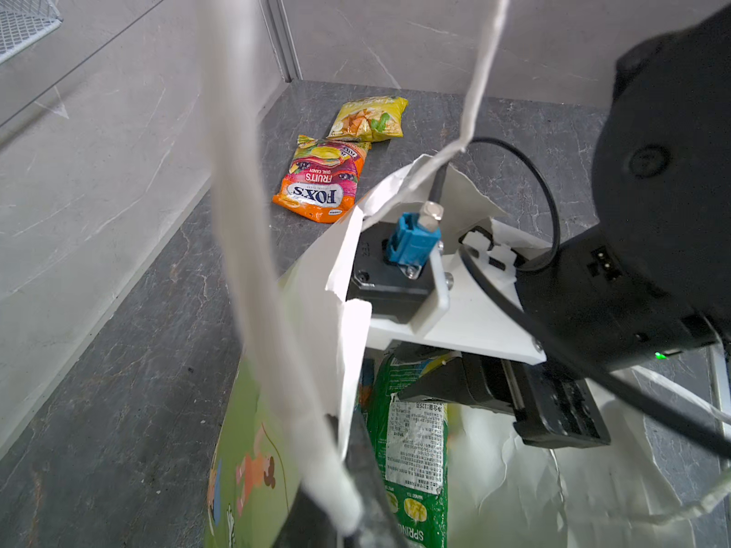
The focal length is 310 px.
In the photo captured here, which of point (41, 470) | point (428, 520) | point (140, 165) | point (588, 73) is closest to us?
point (428, 520)

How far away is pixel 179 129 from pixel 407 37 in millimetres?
461

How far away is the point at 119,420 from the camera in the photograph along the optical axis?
1.189 feet

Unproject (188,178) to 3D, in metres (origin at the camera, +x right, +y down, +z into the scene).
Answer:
(-0.326, -0.164, 0.530)

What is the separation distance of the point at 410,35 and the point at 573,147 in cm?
35.6

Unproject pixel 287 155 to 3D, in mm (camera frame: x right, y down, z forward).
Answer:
(-149, -211, 560)

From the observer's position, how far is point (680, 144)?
0.213 feet

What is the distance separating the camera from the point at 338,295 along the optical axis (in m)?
0.101

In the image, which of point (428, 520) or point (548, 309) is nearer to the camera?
point (548, 309)

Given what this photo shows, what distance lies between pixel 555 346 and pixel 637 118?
9.0cm

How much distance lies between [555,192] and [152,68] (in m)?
0.620

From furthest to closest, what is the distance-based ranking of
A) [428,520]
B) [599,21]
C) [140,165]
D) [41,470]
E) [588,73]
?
[588,73]
[599,21]
[140,165]
[41,470]
[428,520]

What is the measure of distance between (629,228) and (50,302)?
57.8 centimetres

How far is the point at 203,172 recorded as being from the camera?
1.835ft

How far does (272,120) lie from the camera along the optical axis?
2.021ft

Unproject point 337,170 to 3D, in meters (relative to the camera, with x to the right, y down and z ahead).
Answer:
(-0.047, -0.156, 0.483)

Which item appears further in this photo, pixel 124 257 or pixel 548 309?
pixel 124 257

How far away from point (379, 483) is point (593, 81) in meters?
0.719

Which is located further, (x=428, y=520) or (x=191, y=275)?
(x=191, y=275)

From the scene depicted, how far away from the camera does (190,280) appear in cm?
44.8

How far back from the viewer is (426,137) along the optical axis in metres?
0.542

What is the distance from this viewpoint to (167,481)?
0.329 meters

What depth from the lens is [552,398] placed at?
14.3 centimetres
